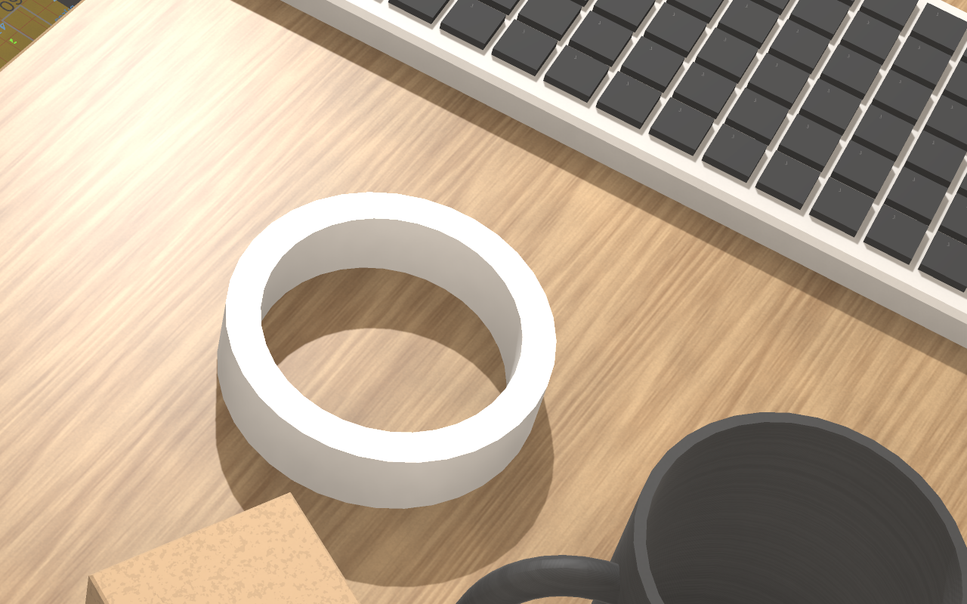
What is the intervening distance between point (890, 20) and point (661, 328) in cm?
15.4

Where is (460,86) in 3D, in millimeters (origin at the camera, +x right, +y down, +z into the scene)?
(-7, -70, 778)

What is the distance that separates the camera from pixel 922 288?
2.459ft

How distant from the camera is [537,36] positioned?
0.78 m

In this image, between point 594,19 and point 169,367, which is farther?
point 594,19

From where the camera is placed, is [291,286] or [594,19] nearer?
[291,286]

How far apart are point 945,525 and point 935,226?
0.20 m

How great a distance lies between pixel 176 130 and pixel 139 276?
2.33 inches

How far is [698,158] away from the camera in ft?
2.51

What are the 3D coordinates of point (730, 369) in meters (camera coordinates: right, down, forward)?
(0.075, 0.021, 0.734)

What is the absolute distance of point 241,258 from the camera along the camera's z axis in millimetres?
694

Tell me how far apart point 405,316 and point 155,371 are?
7.8cm

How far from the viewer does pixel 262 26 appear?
783 mm

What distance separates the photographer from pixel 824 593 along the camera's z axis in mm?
643

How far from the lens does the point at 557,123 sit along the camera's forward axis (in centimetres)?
76.9

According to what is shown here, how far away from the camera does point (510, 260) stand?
71.2cm

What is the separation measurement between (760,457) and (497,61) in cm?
21.2

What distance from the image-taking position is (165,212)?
72.9 cm

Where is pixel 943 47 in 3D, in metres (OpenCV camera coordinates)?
(0.155, -0.086, 0.814)

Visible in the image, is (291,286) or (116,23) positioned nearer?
(291,286)

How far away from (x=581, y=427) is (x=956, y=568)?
15.6cm
